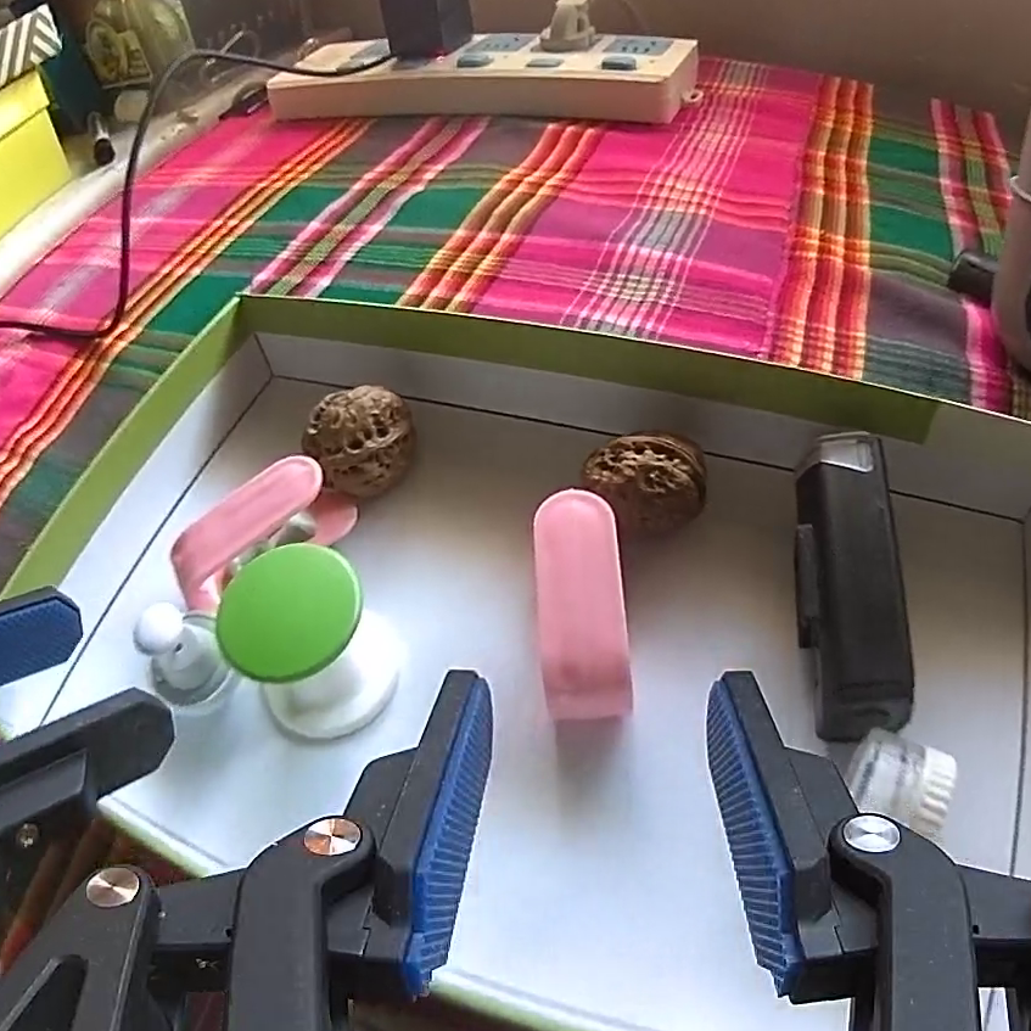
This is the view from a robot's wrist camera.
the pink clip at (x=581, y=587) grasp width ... 1.7 cm
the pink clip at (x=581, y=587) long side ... 4.9 cm
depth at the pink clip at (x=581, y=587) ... 15.0 cm
